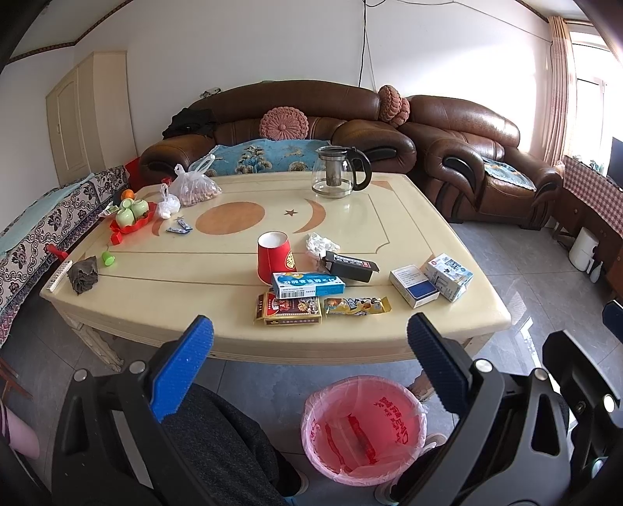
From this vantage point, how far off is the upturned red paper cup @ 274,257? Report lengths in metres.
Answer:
0.396 metres
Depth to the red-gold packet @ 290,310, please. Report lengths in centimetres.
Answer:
36.1 centimetres
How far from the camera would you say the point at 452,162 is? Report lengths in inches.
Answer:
48.9 inches
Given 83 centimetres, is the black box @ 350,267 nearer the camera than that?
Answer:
yes
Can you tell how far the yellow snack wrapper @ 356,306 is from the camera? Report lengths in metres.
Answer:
0.365 metres
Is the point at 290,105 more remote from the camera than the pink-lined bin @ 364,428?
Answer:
yes
